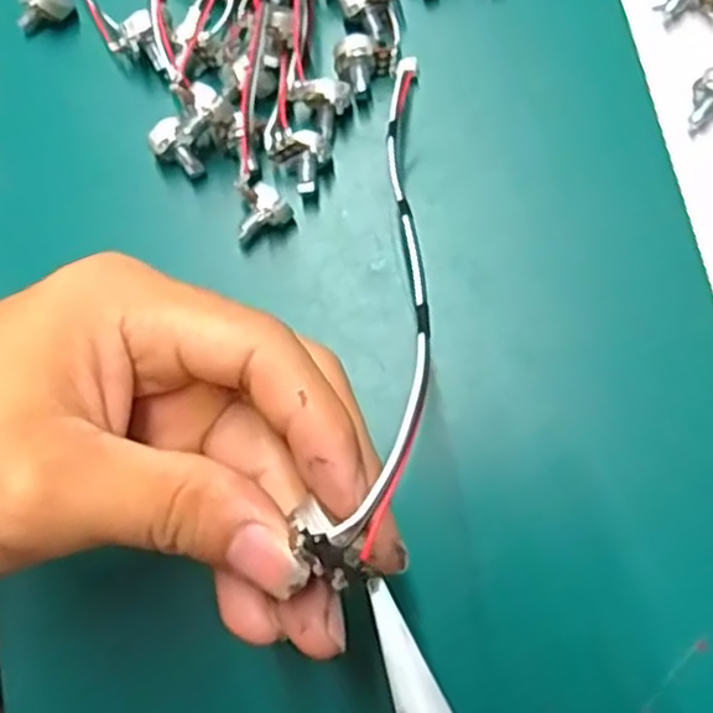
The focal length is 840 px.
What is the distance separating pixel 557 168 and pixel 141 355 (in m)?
0.175

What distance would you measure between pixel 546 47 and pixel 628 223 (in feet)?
0.243

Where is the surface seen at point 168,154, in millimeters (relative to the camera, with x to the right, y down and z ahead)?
(-66, -71, 293)

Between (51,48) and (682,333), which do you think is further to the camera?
(51,48)

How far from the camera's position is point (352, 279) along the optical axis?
293 millimetres

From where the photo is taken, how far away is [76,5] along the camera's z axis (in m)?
0.312

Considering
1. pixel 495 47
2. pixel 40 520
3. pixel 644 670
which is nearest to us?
pixel 40 520

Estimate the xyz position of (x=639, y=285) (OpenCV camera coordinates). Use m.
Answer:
(0.096, -0.024, 0.282)

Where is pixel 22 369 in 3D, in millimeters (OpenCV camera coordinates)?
(-68, 2, 176)

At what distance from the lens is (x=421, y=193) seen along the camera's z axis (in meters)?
0.293

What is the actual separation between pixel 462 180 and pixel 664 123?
74 mm

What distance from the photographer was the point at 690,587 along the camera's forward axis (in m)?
0.271

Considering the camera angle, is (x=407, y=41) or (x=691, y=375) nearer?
(x=691, y=375)

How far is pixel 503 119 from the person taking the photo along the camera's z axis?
0.982 feet

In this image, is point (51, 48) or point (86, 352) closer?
point (86, 352)

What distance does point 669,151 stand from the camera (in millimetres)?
287

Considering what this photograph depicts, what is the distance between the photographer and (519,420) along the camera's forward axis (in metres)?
0.282

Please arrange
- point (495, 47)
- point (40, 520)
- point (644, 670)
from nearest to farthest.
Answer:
point (40, 520)
point (644, 670)
point (495, 47)

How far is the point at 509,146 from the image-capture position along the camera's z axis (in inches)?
11.70

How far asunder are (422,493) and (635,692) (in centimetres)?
8.8

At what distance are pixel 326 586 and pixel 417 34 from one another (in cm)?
21.0

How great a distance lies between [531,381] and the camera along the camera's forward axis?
28.3 cm

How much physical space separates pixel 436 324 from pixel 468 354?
15mm
